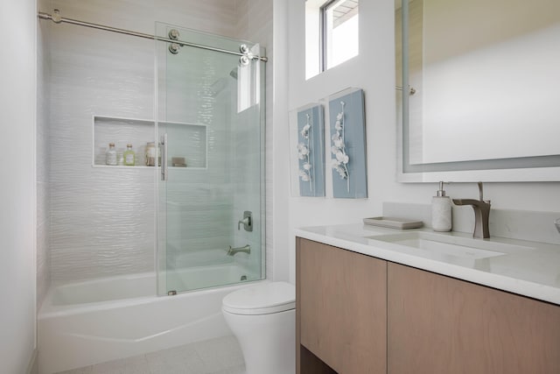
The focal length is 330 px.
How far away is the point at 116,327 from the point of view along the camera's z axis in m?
2.00

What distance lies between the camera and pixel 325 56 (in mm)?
2250

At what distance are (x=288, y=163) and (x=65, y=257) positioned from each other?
1.91 metres

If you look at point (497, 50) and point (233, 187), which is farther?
point (233, 187)

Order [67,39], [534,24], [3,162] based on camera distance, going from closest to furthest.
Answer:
[534,24] → [3,162] → [67,39]

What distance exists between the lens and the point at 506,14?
3.65ft

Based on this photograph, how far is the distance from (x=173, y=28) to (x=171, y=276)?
1.66m

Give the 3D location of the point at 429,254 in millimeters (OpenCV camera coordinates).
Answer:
(396, 179, 870)

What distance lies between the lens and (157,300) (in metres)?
2.11

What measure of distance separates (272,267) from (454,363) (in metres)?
1.78

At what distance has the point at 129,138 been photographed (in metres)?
2.83

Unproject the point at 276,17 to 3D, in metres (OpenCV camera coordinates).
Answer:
(-0.03, -1.25, 2.42)

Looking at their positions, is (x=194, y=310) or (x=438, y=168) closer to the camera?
(x=438, y=168)

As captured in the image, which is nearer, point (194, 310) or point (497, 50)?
point (497, 50)

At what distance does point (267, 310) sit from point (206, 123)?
1.36 meters

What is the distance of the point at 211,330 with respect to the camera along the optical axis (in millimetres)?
2250

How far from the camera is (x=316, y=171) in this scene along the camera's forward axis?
6.76 feet

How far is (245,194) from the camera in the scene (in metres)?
2.50

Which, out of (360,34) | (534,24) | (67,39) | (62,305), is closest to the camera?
(534,24)

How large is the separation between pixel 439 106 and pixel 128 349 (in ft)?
7.16

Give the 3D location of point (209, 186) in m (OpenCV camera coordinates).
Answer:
(-0.50, -0.01, 2.34)

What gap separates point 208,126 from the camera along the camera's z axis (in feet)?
7.68

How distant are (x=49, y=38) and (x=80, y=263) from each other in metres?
1.76
